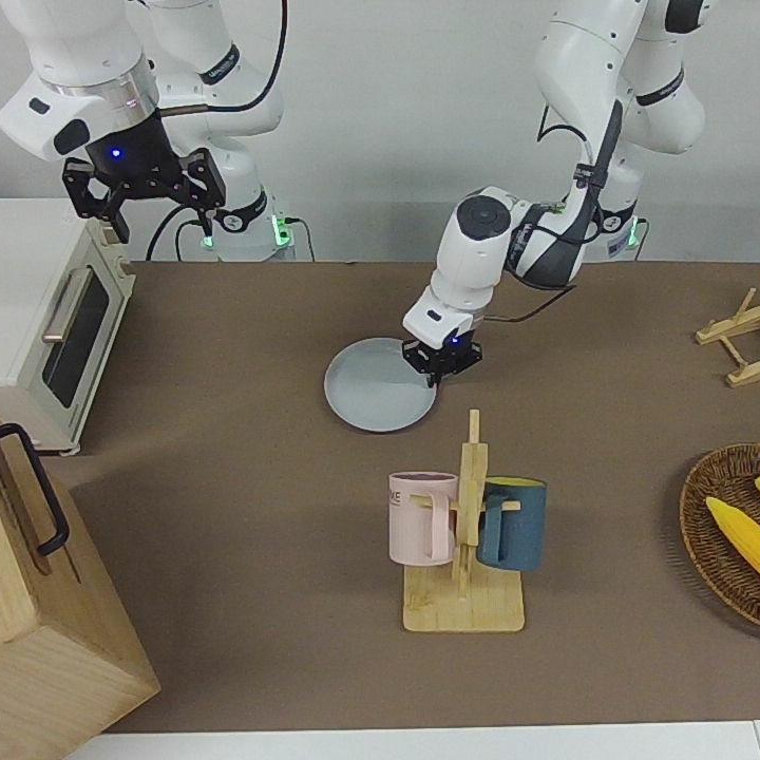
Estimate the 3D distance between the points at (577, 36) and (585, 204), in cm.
20.0
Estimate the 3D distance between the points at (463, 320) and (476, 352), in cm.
14.3
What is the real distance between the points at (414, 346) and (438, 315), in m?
0.123
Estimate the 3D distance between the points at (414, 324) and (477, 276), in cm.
11.4
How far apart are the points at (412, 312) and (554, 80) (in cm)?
34.8
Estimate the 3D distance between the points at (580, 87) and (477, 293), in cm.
28.7
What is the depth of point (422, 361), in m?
1.041
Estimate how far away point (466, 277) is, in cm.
83.3
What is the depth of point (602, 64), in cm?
80.4
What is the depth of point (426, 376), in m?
1.058
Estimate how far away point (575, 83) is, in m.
0.811
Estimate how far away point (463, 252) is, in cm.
80.6
